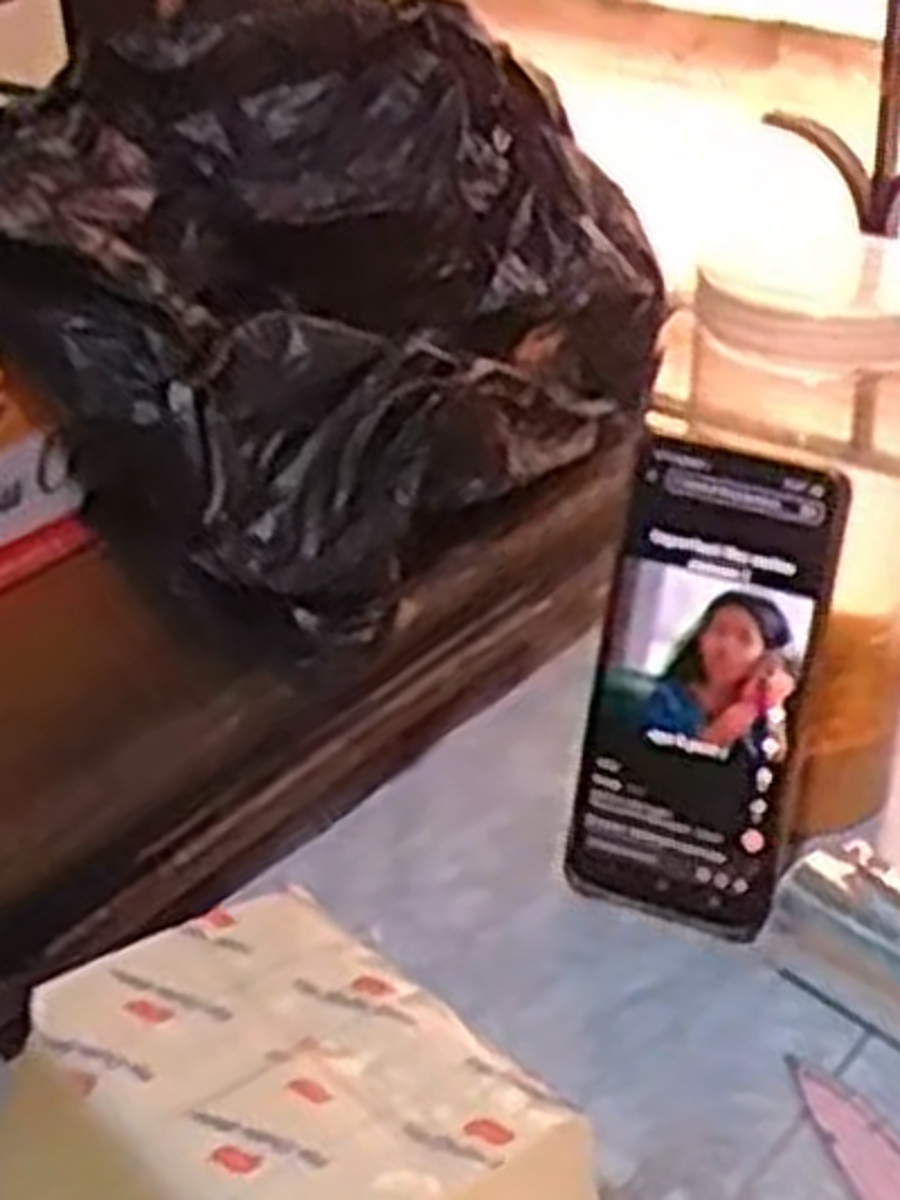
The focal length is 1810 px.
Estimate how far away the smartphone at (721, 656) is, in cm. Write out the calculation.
Edges: (744, 451), (662, 917)
True size across the view: about 16.3 cm
Size in pixels = sqrt((744 - 662)^2 + (917 - 451)^2) = 473 px
Depth = focal length * true size / size in pixels = 1810 * 16.3 / 473 = 62.4 cm
